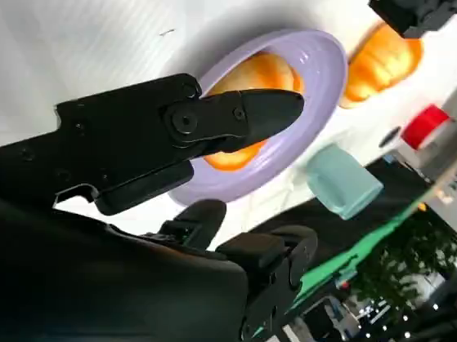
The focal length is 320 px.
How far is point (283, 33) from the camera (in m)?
0.212
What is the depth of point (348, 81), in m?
0.337
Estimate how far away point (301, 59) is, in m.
0.274
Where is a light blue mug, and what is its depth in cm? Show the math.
Position in the image: (346, 188)
Edges: (321, 201), (357, 162)
Apparent size = √((357 - 321)² + (201 - 162)²) = 53 px
Physical size ≈ 8.0 cm
Depth = focal length × physical size / apparent size = 320 × 8.0 / 53 = 48.3 cm
